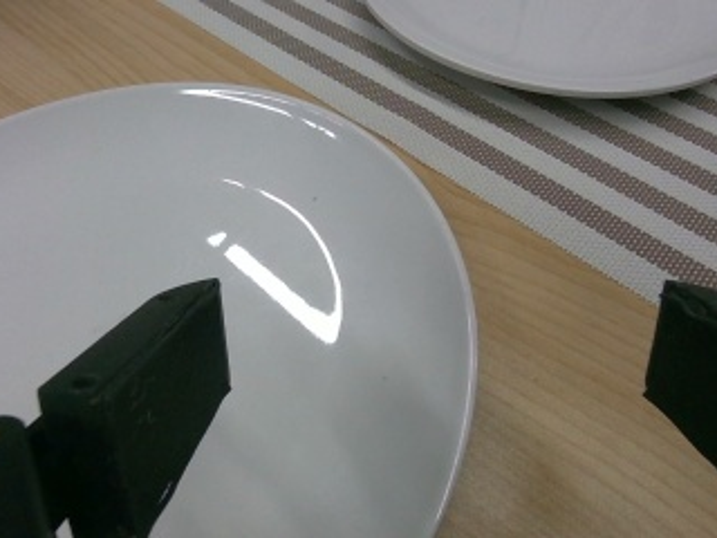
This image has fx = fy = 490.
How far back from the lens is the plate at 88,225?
About 175 millimetres.

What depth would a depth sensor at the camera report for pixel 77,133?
About 184 millimetres.

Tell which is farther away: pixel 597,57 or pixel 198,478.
Pixel 597,57.

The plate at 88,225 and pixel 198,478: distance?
About 98 millimetres.

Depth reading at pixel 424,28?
About 227 millimetres.

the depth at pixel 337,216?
About 163 millimetres.

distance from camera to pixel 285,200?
About 171 millimetres.

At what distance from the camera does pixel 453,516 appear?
About 124 millimetres.

